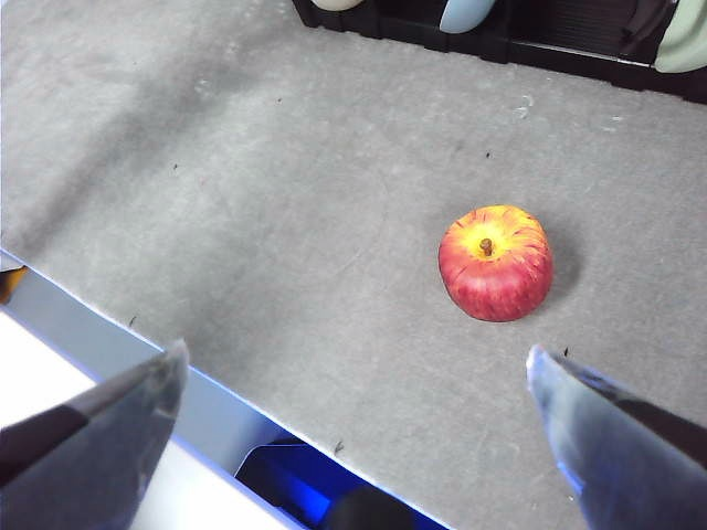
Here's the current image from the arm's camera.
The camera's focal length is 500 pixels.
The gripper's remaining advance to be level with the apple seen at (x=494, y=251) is 0.17 metres.
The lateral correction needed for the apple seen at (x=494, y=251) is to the right.
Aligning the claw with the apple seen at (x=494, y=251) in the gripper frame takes 0.08 metres right and 0.03 metres down.
